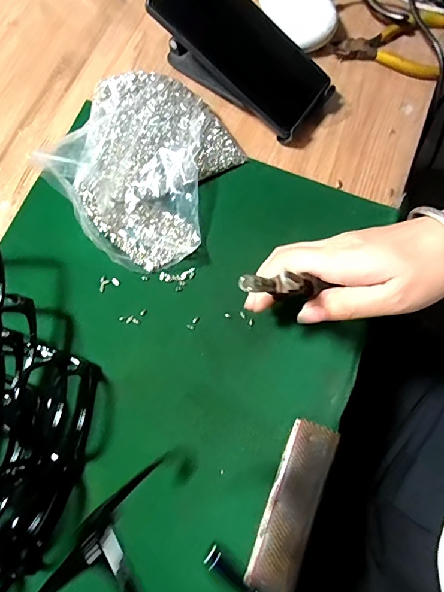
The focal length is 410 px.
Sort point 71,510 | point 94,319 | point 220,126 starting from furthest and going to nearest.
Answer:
point 220,126, point 94,319, point 71,510

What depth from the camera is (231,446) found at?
12.27 inches

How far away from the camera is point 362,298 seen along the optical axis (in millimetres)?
238

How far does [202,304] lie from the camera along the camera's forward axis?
0.340 m

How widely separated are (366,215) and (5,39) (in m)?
0.402

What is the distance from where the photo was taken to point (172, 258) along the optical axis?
0.344 meters

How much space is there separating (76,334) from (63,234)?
0.294 feet

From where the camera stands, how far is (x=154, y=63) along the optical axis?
1.327 ft

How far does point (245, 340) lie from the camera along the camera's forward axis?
33.5cm

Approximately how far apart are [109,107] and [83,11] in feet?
0.544

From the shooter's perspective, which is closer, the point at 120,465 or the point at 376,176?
the point at 120,465

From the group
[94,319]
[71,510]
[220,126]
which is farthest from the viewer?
[220,126]

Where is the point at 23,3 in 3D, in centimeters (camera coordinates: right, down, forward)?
(-21.4, -31.4, 42.2)

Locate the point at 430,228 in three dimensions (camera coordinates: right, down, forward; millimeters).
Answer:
(116, -38, 236)

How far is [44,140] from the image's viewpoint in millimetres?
377

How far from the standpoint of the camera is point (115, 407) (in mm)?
314

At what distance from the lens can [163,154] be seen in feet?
1.133

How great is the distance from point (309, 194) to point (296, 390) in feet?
0.569

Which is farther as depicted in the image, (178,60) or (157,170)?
(178,60)

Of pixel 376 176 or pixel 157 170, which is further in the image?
pixel 376 176

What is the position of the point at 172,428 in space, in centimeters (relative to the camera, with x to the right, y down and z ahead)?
(-3.8, 10.1, 31.1)

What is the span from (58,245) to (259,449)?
236 mm
